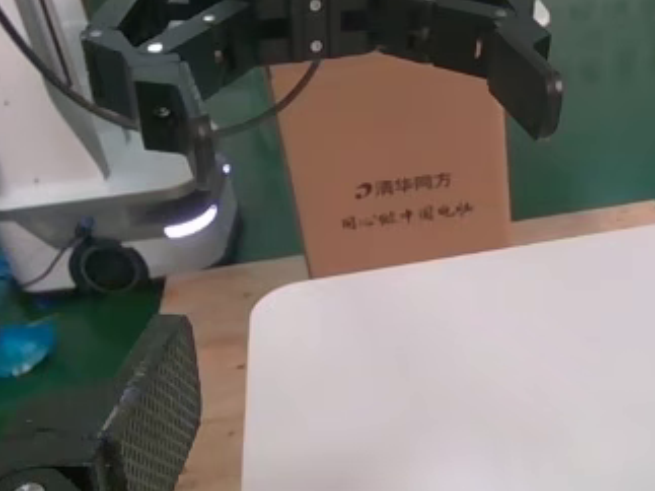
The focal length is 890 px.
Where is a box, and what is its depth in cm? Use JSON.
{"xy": [394, 126], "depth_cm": 126.2}
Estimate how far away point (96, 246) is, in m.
1.747
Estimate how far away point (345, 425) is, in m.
0.598
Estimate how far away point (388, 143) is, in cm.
127.4
